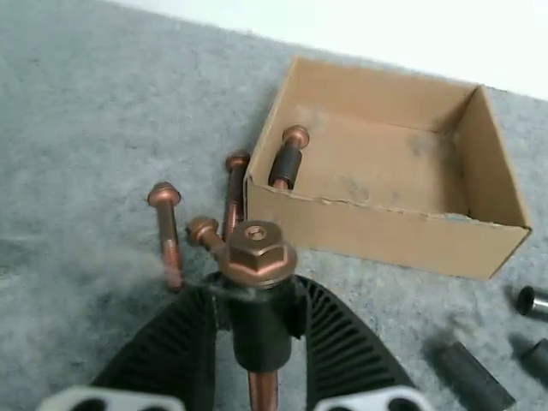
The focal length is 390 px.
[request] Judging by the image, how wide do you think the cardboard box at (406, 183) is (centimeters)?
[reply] 16.1 centimetres
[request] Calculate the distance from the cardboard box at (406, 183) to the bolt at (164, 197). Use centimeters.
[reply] 18.3 centimetres
